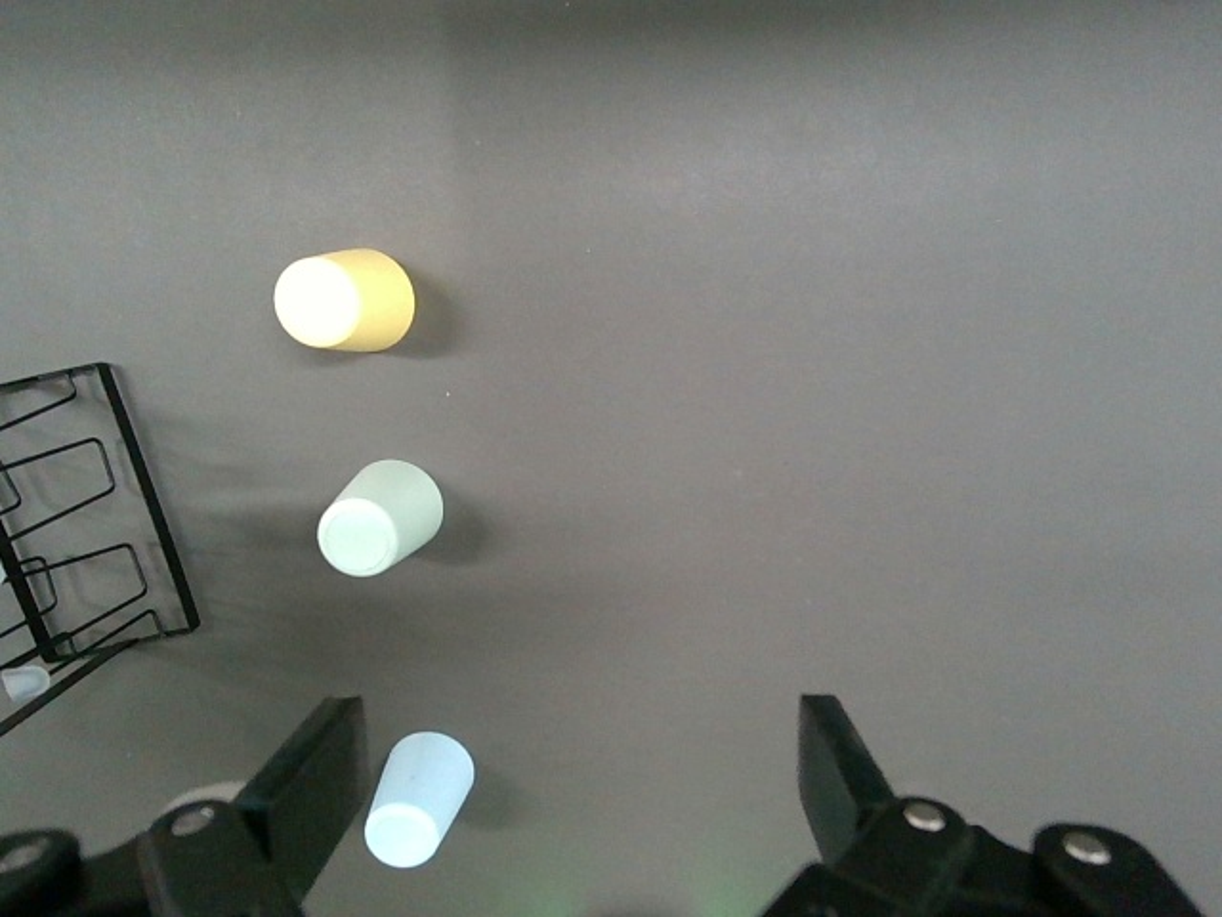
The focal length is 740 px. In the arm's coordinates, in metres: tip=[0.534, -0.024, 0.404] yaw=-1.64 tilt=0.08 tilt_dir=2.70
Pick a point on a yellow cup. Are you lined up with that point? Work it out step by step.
Yellow cup: pixel (340, 300)
Where the gripper would land: (611, 439)
Error right in the image ≈ -0.169 m
Error up in the image ≈ 0.105 m
Image right, in the arm's axes = (cos(yaw), sin(yaw)) = (cos(-1.64), sin(-1.64)) = (-0.069, -0.998)
Image up, in the arm's axes = (-sin(yaw), cos(yaw)) = (0.998, -0.069)
Move = error right · image right + error up · image up = -0.169 · (-0.069, -0.998) + 0.105 · (0.998, -0.069) = (0.116, 0.161) m
New position = tip + move = (0.534, -0.024) + (0.116, 0.161) = (0.650, 0.137) m
Distance to move = √(0.116² + 0.161²) = 0.198 m
Lined up (within 0.02 m)? 0.198 ≥ 0.02, so no
